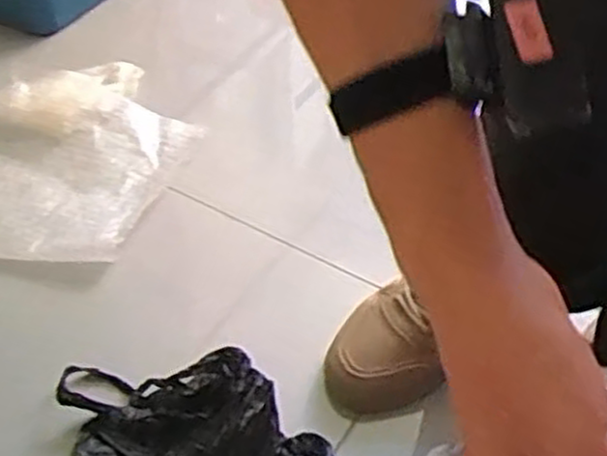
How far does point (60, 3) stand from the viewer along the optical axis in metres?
1.192

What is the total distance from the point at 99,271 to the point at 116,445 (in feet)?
0.721

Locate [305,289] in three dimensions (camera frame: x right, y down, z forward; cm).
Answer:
(0.2, 7.3, 94.1)

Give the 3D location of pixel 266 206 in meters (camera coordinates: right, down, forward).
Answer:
(-0.048, -0.029, 0.976)

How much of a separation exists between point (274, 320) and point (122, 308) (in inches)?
7.09

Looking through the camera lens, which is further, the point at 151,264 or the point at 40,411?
the point at 151,264

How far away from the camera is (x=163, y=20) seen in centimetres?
165.0

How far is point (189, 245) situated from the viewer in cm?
90.9

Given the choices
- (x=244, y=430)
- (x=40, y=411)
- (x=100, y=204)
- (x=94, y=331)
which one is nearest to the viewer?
(x=244, y=430)

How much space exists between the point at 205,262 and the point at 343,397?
9.80 inches

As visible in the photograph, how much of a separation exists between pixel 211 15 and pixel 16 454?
127.0 cm

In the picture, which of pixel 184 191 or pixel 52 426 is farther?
pixel 184 191

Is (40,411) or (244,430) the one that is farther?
(40,411)

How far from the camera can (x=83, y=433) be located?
0.728 meters

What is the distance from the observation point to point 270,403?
2.314 ft

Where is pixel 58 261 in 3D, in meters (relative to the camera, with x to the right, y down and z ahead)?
(-0.283, 0.038, 0.876)

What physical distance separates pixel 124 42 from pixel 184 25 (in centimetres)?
20.6

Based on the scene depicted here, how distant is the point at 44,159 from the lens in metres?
0.982

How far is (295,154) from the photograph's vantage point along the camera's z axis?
3.350ft

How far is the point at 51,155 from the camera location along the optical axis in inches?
38.89

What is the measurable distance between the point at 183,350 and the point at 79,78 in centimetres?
44.8

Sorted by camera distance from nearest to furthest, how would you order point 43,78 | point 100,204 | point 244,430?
point 244,430 < point 100,204 < point 43,78

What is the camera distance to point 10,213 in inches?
36.59
